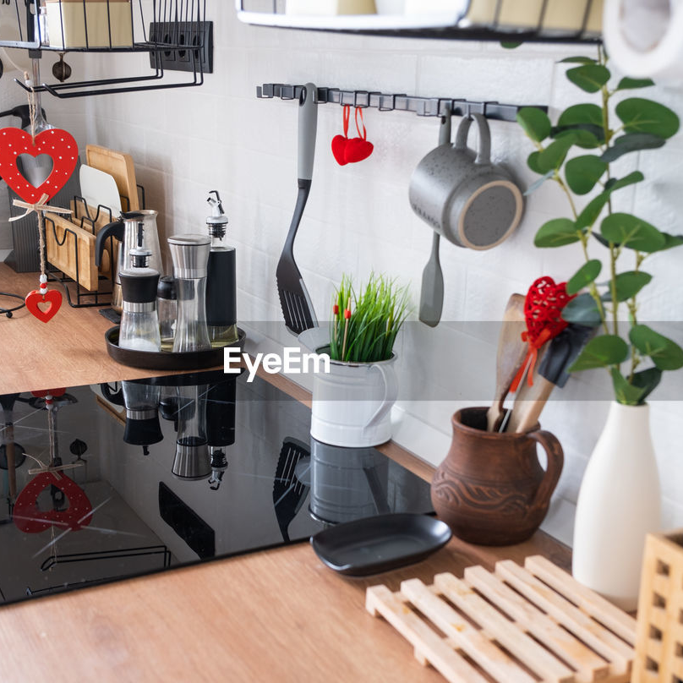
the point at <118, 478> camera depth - 171.6 cm
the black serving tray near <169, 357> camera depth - 210.2 cm
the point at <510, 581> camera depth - 143.7 cm
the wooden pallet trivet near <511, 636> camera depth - 134.4 cm
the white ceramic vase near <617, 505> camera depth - 139.1 cm
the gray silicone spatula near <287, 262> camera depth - 197.6 cm
